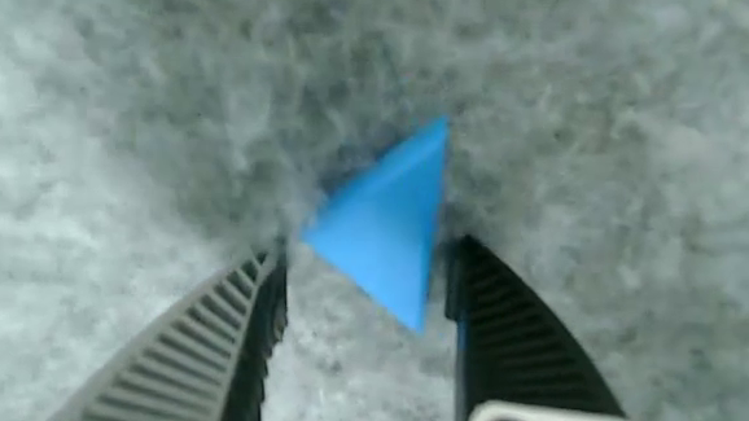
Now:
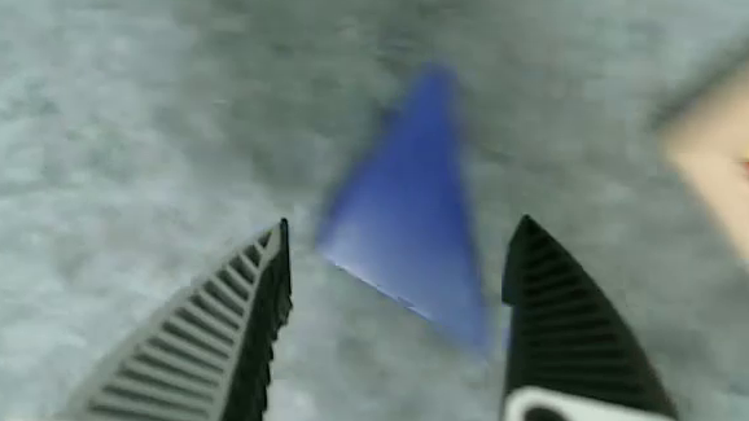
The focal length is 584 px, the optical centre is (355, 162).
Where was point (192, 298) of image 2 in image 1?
on the gripper
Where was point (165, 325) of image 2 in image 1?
on the gripper
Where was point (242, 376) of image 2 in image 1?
on the gripper
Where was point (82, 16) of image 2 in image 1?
out of view
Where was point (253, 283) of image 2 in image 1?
on the gripper
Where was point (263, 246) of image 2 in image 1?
on the gripper
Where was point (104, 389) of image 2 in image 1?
on the gripper
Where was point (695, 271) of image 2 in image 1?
out of view
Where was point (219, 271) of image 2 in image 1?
on the gripper
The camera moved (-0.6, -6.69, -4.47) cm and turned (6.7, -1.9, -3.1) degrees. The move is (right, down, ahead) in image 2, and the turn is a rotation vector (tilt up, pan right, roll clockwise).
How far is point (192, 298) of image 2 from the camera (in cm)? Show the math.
Same point in image 1: it moves with the camera, so can't triangulate
Depth: about 10.0 cm
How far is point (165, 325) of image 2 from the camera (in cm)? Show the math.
Same point in image 1: it moves with the camera, so can't triangulate
Depth: about 9.4 cm
